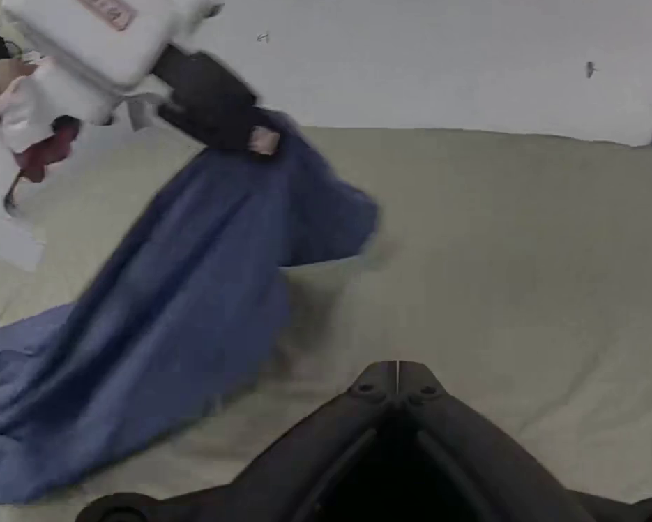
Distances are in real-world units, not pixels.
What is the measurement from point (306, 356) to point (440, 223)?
30.6cm

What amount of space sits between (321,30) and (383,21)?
19.5 cm

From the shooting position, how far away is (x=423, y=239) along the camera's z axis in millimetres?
561

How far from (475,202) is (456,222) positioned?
0.084m

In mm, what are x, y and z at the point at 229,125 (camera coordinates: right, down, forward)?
(-77, -100, 288)

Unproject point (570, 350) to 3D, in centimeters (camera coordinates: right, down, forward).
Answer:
(24.6, 10.3, 35.4)

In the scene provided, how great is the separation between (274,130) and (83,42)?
16.3 cm

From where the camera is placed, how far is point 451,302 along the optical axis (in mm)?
447

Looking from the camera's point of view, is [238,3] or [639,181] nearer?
[639,181]

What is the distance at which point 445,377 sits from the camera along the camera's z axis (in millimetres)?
366

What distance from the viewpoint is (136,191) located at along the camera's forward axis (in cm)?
82.1

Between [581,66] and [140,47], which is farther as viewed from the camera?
[581,66]

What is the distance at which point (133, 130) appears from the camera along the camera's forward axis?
1419 millimetres

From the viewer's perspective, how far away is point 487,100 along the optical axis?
37.52 inches

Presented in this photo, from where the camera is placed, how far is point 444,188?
68.9 centimetres

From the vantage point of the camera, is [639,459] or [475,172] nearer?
[639,459]

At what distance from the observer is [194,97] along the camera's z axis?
263 mm

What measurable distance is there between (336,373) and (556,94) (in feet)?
3.074

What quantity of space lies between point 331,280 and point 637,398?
0.376 metres

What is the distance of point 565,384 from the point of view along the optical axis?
0.326m

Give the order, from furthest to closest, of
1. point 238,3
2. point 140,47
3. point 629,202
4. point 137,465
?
1. point 238,3
2. point 629,202
3. point 137,465
4. point 140,47

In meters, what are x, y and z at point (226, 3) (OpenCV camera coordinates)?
(-0.363, -0.814, 1.099)

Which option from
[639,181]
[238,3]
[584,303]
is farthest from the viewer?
[238,3]
